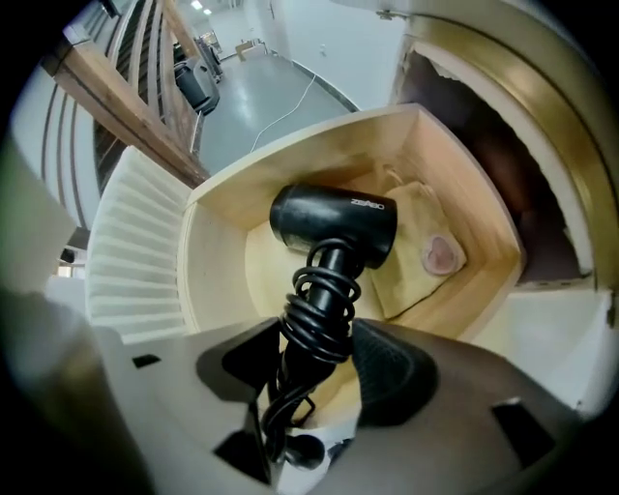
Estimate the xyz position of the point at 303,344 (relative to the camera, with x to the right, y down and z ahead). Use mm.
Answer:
(-6, 65, 86)

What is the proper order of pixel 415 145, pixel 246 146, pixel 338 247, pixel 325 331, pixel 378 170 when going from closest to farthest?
pixel 325 331 → pixel 338 247 → pixel 415 145 → pixel 378 170 → pixel 246 146

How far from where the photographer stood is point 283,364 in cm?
8.8

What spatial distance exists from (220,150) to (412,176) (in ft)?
4.252

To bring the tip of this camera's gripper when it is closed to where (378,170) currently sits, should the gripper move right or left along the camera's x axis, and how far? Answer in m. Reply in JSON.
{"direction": "right", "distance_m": 0.114}

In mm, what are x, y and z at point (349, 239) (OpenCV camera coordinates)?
(32, -7, 123)

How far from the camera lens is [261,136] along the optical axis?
34.80 inches

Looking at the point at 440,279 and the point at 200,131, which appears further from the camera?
the point at 200,131

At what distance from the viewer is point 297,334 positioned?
89mm

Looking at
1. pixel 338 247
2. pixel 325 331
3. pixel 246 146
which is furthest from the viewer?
pixel 246 146

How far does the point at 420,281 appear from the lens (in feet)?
0.552

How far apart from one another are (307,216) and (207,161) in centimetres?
127.4

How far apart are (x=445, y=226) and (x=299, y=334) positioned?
0.240 meters

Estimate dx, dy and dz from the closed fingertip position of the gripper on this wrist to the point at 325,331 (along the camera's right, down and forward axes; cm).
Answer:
(1.6, 0.2, -1.9)

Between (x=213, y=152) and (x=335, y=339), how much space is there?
1.407m

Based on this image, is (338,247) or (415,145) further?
(415,145)

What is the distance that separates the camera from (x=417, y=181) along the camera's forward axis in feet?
0.620

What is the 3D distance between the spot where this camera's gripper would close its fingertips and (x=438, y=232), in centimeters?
21.5

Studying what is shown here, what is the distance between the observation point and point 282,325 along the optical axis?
0.095 m

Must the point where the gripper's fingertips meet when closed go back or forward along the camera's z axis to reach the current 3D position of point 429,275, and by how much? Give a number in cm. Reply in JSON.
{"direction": "forward", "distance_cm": 6.0}

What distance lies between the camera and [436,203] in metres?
0.174

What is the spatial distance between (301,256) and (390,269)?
12.4 centimetres

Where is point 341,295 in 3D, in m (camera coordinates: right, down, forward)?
(0.022, 0.035, 0.101)

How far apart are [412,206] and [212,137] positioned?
156.7 cm

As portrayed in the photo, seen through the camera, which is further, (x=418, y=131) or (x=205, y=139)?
(x=205, y=139)

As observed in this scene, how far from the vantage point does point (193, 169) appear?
0.656 metres

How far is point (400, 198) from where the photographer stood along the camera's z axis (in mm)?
193
